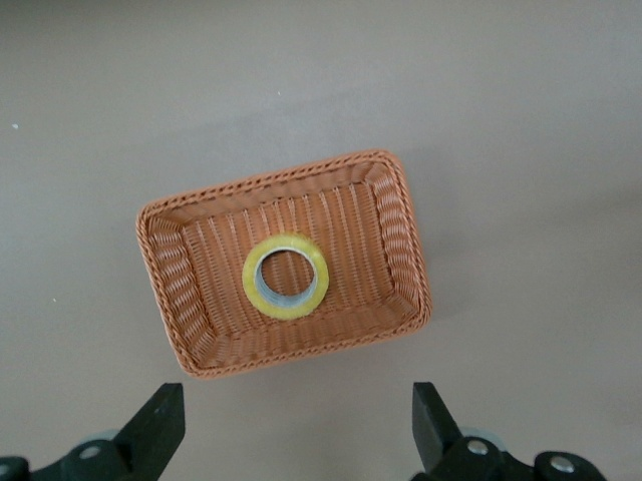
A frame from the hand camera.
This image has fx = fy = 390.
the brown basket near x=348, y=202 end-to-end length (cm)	34.0
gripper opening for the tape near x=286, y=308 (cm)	10.9
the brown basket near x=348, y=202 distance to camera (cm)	53.9
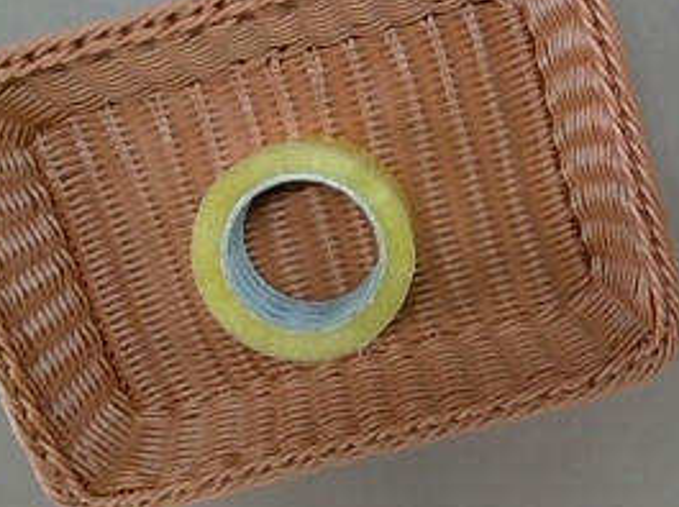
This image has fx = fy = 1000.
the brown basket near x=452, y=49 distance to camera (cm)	52.9
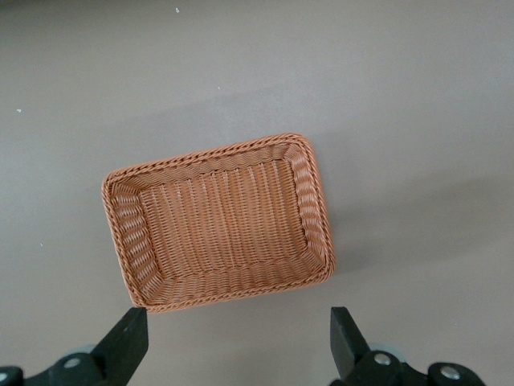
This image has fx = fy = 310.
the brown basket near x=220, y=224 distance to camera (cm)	54.8
